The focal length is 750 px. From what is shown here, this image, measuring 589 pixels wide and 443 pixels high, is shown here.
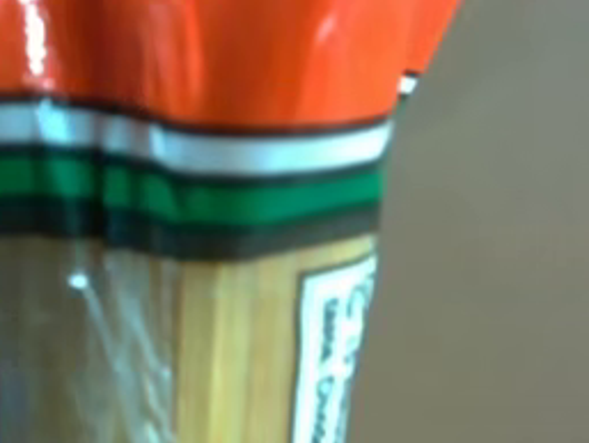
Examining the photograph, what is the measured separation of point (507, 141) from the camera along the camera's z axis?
284mm

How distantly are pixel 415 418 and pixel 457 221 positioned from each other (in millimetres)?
144

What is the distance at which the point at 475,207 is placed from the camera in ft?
1.005

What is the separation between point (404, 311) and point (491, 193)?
0.073 meters

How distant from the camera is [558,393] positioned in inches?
15.77

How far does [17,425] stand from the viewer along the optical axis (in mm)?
54

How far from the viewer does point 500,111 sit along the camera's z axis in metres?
0.274

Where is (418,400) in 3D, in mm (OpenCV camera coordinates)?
(60, 90, 400)

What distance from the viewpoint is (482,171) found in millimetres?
294

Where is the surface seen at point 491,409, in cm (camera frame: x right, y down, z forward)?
(9.7, 9.5, 40.9)

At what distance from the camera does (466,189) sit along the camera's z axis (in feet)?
0.984

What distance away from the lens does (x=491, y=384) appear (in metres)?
0.392

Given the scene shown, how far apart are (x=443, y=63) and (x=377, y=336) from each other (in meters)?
0.147

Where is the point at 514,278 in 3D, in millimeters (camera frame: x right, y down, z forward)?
(90, 24, 337)

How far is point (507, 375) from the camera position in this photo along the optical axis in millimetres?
388
